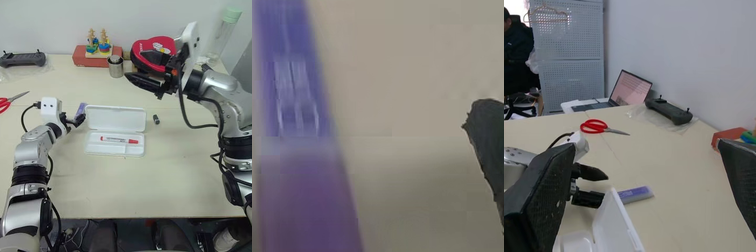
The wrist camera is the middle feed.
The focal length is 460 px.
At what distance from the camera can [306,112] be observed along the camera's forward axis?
5.89 inches

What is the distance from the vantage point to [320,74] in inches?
6.38

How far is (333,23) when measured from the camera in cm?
18.4

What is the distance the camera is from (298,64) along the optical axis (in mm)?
159

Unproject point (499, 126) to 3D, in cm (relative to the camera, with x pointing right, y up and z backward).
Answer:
(2.3, 0.0, -9.8)

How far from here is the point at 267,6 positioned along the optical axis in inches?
6.72

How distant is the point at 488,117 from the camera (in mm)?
102

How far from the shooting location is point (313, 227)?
129mm

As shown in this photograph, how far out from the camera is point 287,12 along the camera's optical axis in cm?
17.0

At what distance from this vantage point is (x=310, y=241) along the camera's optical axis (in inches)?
4.97
